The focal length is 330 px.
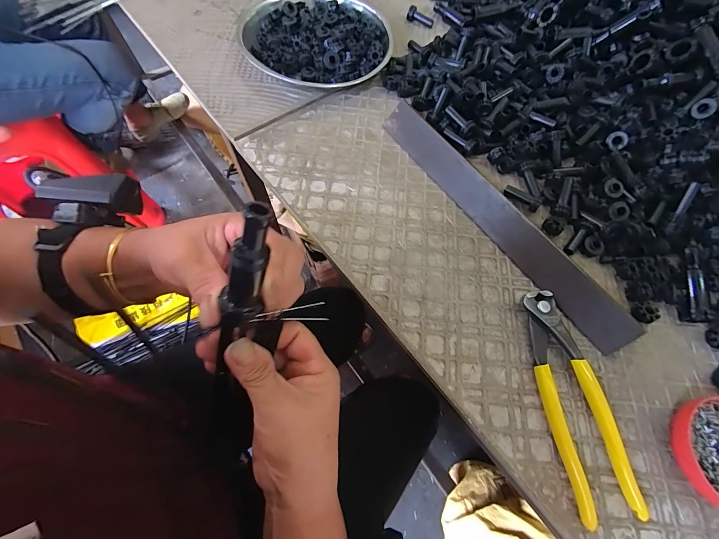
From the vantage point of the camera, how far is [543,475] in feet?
0.787

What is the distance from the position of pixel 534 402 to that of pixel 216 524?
0.264 m

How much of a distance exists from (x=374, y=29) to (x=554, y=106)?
239 mm

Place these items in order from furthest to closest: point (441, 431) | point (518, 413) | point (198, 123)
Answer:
point (198, 123), point (441, 431), point (518, 413)

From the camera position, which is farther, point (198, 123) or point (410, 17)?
point (198, 123)

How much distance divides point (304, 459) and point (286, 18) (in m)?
0.497

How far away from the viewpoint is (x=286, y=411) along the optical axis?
0.200 m

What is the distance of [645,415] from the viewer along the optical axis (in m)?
0.262

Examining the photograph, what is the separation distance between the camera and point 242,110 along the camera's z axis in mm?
382

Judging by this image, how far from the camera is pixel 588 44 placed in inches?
15.42

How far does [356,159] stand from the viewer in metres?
0.364

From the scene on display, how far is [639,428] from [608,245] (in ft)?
0.527

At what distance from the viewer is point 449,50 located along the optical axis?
0.443 m

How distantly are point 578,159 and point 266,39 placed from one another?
402 millimetres

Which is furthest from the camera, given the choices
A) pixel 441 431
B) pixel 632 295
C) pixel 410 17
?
pixel 441 431

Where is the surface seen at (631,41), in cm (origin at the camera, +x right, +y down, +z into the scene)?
(31.3, -26.2, 37.5)

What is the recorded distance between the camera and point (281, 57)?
40.2cm

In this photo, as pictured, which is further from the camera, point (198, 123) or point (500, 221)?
point (198, 123)

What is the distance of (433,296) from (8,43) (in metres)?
1.079

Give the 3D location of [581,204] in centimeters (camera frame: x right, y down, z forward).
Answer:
(22.6, -6.6, 33.3)

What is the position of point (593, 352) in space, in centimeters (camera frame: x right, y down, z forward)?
(20.2, 7.1, 28.2)

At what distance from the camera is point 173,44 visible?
43.1 cm

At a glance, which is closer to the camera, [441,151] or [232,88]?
[441,151]
